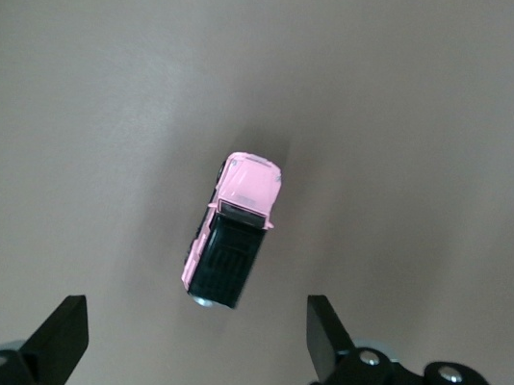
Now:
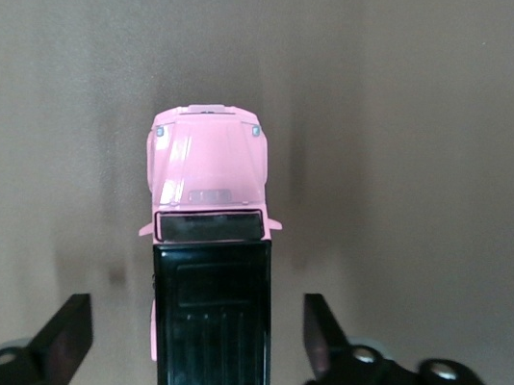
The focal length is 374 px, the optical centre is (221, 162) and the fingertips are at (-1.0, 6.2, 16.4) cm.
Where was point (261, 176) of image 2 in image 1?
[271, 200]
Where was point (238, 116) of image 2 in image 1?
[271, 169]
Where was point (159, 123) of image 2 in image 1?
[235, 155]
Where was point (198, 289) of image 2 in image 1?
[228, 239]
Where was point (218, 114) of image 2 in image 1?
[263, 164]
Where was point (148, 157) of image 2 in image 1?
[224, 172]
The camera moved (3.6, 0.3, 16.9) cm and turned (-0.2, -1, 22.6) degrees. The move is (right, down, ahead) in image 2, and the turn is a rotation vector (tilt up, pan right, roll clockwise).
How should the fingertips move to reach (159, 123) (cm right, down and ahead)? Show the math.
Match in image 1: (235, 155)
Lens distortion: small
With the camera's turn undone = (235, 155) rotated by (0.2, 1, -22.6) degrees = (237, 148)
Disparity in x = 237 - 159 = 78 px
Pixels from centre = 237 - 221 = 16 px
Depth = (focal length * move right - pixels from centre * move ahead) / disparity = (374 * 3.6 - 16 * 16.9) / 78 = (1346.4 - 270.4) / 78 = 1076 / 78 = 13.8 cm
Right of the camera = (x - centre x) * depth / focal length = (159 - 221) * 13.8 / 374 = -2.3 cm
Down from the camera = (y - centre y) * depth / focal length = (123 - 162) * 13.8 / 374 = -1.4 cm
Offset = (right, down, depth) - fingertips = (-2.3, -1.4, 13.8) - (-1.0, 6.2, 16.4) = (-1.3, -7.6, -2.6) cm
Between the fingers? no
